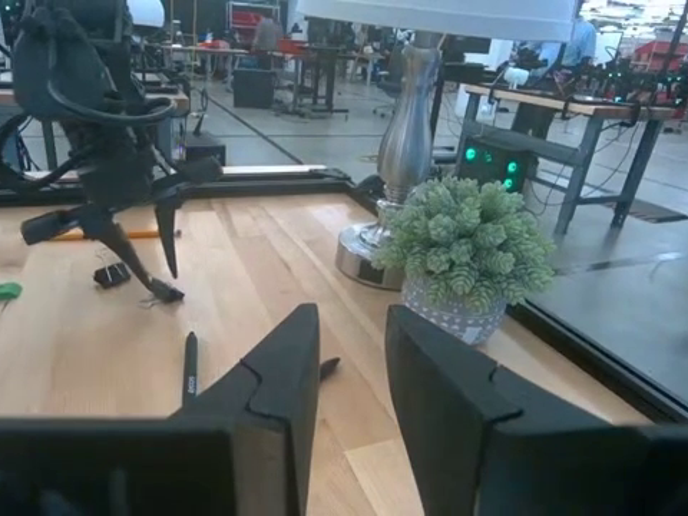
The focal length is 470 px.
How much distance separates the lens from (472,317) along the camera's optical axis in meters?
0.404

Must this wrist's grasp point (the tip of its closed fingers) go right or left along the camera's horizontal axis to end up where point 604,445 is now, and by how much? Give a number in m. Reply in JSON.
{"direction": "right", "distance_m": 0.021}

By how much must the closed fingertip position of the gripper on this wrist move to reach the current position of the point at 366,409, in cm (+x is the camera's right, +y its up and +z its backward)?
(1.5, -9.5, -24.0)

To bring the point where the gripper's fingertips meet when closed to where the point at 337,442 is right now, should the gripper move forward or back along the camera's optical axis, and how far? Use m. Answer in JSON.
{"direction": "forward", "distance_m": 0.208}

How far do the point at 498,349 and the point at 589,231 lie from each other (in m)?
3.452

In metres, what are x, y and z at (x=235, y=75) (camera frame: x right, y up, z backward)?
(-1.071, 1.799, -4.474)

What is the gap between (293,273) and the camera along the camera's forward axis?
1.791ft

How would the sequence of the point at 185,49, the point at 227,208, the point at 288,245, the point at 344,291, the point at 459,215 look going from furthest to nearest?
1. the point at 185,49
2. the point at 227,208
3. the point at 288,245
4. the point at 344,291
5. the point at 459,215

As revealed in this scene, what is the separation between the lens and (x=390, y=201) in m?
0.552

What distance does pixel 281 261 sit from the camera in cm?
57.2

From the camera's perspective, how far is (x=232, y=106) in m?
4.570

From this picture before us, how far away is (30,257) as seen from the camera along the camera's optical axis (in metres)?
0.505

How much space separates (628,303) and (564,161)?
3.384 ft

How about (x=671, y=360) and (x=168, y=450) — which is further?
(x=671, y=360)

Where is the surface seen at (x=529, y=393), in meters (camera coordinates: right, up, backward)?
(0.026, -0.019, -0.069)

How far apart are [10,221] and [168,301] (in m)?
0.325

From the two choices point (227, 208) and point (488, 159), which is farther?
point (488, 159)

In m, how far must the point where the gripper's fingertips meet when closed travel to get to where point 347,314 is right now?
0.362

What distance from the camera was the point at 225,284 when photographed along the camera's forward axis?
50.2cm

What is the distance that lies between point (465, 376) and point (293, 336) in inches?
1.24

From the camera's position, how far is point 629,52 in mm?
3161

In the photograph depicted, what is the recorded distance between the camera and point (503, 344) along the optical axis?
45.2 centimetres

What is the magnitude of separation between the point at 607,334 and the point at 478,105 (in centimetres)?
207.8

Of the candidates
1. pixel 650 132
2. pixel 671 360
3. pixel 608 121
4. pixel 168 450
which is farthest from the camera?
pixel 650 132

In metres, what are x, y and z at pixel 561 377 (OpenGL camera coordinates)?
(0.186, -0.103, -0.416)

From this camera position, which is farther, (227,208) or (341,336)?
(227,208)

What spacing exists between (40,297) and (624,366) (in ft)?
1.769
